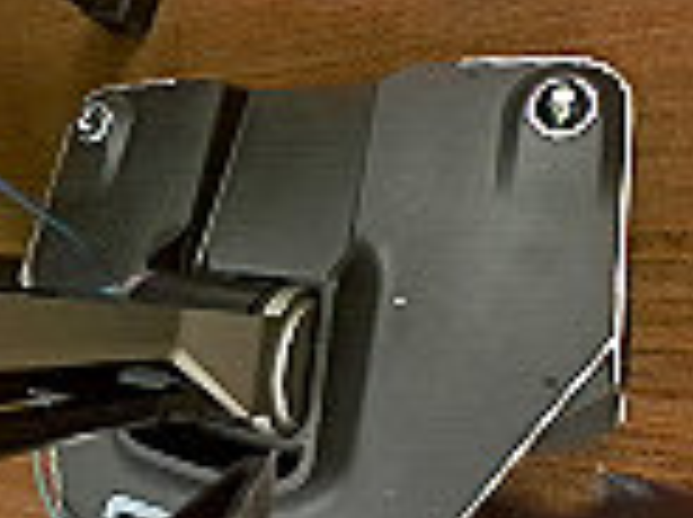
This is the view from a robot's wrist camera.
[request] I need to know: is the surface at (594, 402) nearer the camera than the surface at (385, 104) is?
[reply] Yes.
[request] is the camera less than 20 cm away from the surface at (487, 408)
[reply] No.
[request] What is the Euclidean distance between the surface at (571, 137) and the surface at (222, 244)? [centimetres] No need to be exact. Just the number.
[reply] 37
[request] How do the surface at (571, 137) and the surface at (222, 244) compare, which is closer to the camera?
[reply] surface at (571, 137)
[request] In the actual world, the surface at (594, 402) is how far from the surface at (402, 222)? [centimetres] No need to be exact. Just the number.
[reply] 22
[request] From where this photo was taken, how far away is the surface at (402, 222)? [centimetres] No need to be exact. Just the number.
[reply] 46
[request] Report the depth value at the surface at (369, 419). [centimetres] No need to be exact. Just the number.
[reply] 43
